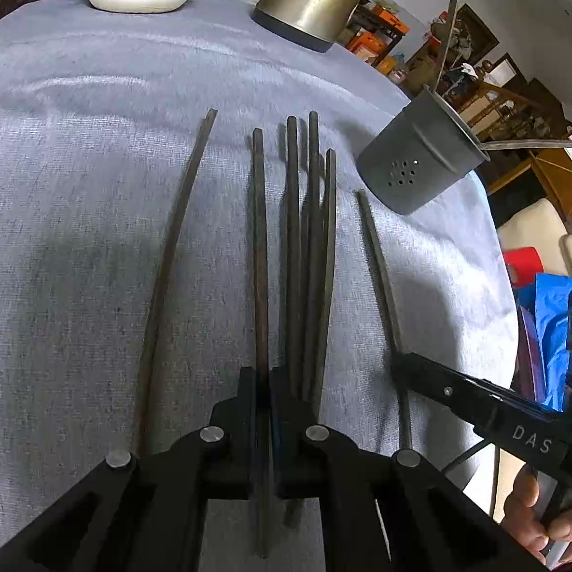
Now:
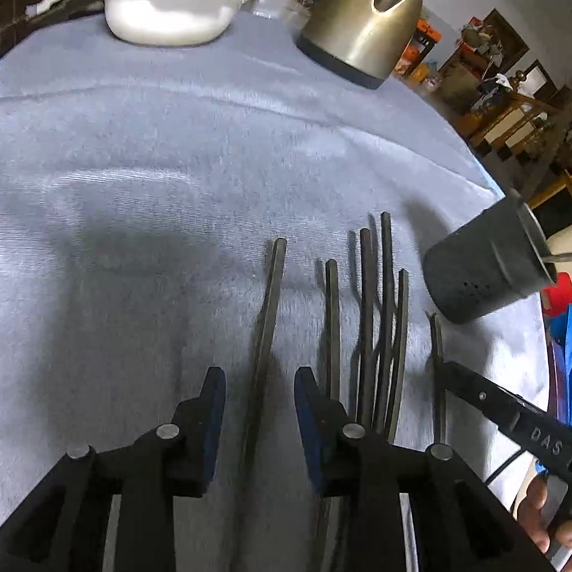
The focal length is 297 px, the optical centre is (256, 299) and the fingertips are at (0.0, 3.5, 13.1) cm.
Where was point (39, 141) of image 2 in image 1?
[26, 66]
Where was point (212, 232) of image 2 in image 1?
[158, 112]
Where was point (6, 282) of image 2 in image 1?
out of view
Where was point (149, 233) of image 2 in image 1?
[109, 110]
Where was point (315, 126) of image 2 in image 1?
[257, 63]
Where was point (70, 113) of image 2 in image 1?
[52, 50]
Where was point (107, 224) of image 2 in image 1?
[76, 105]
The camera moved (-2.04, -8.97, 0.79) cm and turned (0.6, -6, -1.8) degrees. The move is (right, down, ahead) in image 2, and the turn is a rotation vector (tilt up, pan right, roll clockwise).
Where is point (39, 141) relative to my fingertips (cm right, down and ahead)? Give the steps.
Same point in image 1: (26, 66)
Lens distortion: too large to triangulate
Estimated depth: about 14.2 cm
Right of the camera: about -15.0 cm
Down from the camera: about -11.0 cm
From the fingertips = (right, down, depth) - fingertips = (-15.0, -11.0, 14.2) - (0.0, 3.5, 13.1) = (-15.0, -14.5, 1.1) cm
Between the fingers? no
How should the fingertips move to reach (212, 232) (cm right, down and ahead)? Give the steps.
Same point in image 1: (158, 112)
Lens distortion: too large to triangulate
Estimated depth: about 16.3 cm
Right of the camera = (x - centre x) * depth / focal length = (212 - 256) * 16.3 / 297 = -2.4 cm
Down from the camera = (y - centre y) * depth / focal length = (232 - 299) * 16.3 / 297 = -3.7 cm
From the fingertips = (right, down, depth) - fingertips = (-2.4, -3.7, 16.3) - (0.0, 3.5, 13.1) = (-2.4, -7.2, 3.2) cm
Between the fingers? no
